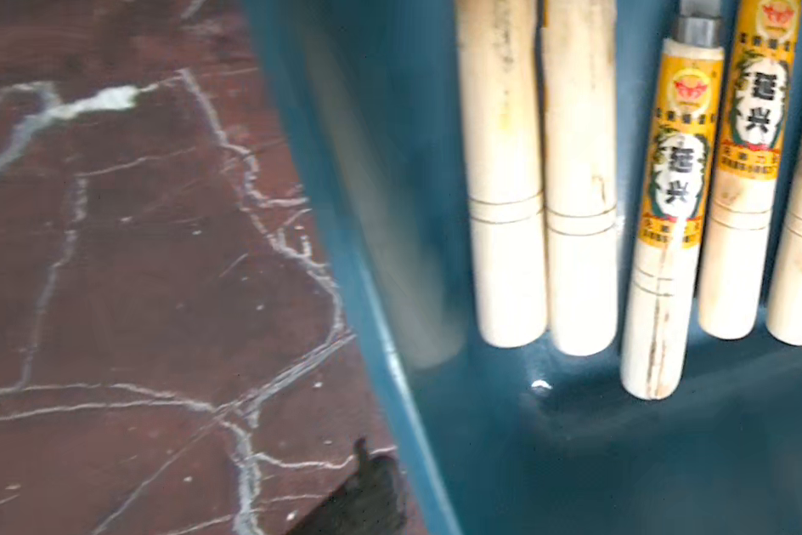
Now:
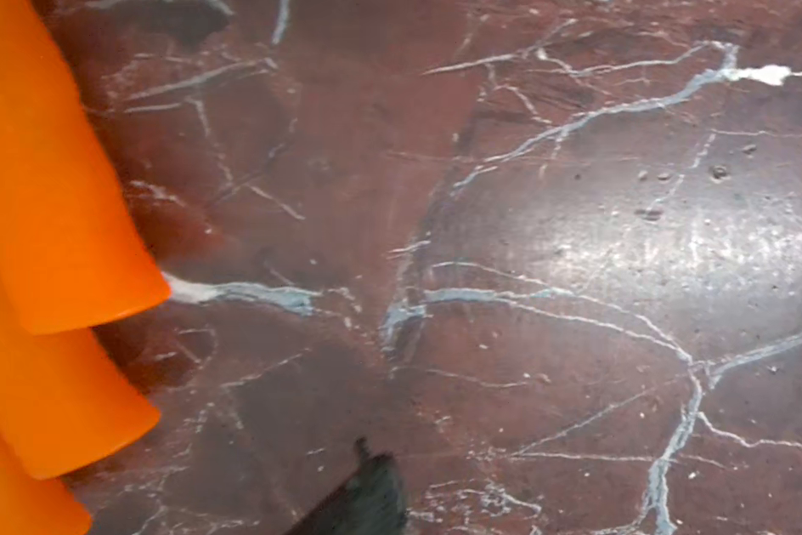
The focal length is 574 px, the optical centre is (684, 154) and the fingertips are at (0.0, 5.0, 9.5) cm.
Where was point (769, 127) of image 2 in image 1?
[147, 151]
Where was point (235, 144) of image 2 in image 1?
out of view
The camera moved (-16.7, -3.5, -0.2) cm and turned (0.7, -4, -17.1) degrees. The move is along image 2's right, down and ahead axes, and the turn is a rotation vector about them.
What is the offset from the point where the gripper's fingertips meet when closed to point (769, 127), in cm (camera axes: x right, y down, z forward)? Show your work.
In image 1: (147, 151)
Lens distortion: small
Corrected for the turn = (147, 151) rotated by (-0.7, 4, 17.1) degrees = (240, 15)
Disparity in x = 240 − 769 = -529 px
Pixels from centre = 240 − 684 = -444 px
Depth = (focal length × move right − pixels from centre × move ahead) / disparity = (574 × (-16.7) − (-444) × (-0.2)) / (-529) = (-9585.8 − 88.8) / (-529) = -9674.6 / (-529) = 18.3 cm
Right of the camera = (x − centre x) × depth / focal length = (769 − 684) × 18.3 / 574 = 2.7 cm
Down from the camera = (y − centre y) × depth / focal length = (127 − 154) × 18.3 / 574 = -0.9 cm
From the fingertips = (right, down, depth) − fingertips = (2.7, -0.9, 18.3) − (0.0, 5.0, 9.5) = (2.7, -5.9, 8.8) cm
Between the fingers? no
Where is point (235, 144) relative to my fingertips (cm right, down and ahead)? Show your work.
In image 1: out of view, so can't triangulate
Depth ≈ 15.9 cm
Right of the camera = (x − centre x) × depth / focal length = (235 − 684) × 15.9 / 574 = -12.4 cm
Down from the camera = (y − centre y) × depth / focal length = (144 − 154) × 15.9 / 574 = -0.3 cm
From the fingertips = (right, down, depth) − fingertips = (-12.4, -0.3, 15.9) − (0.0, 5.0, 9.5) = (-12.4, -5.3, 6.4) cm
Between the fingers? no
